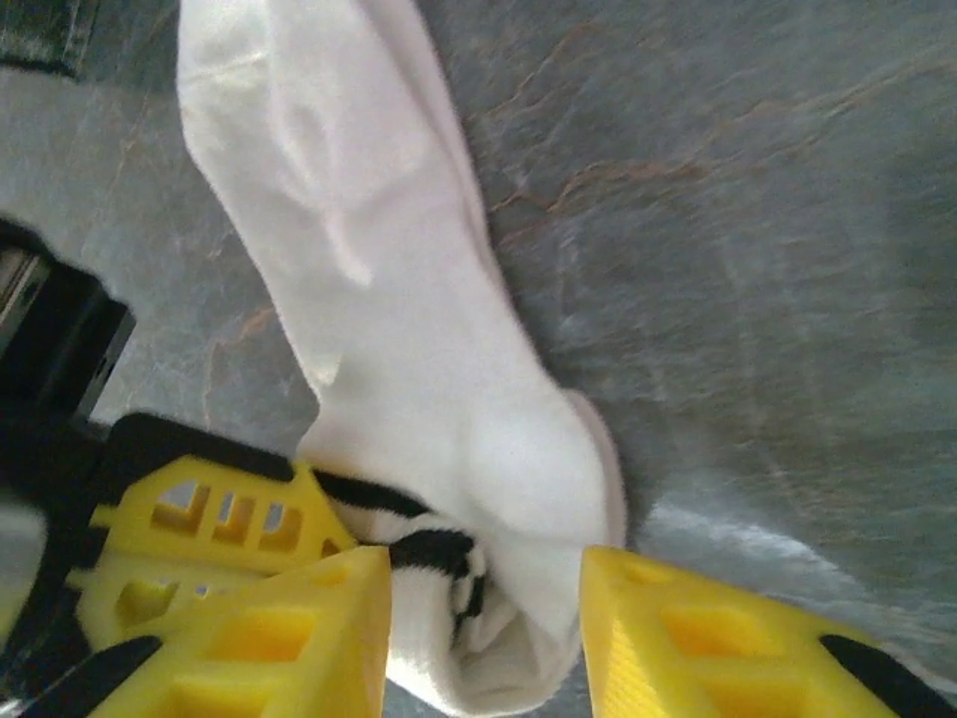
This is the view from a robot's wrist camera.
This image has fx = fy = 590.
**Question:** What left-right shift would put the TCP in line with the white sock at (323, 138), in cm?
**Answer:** Roughly 4.1 centimeters left.

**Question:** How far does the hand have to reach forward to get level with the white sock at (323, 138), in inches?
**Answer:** Something like 3.4 inches.

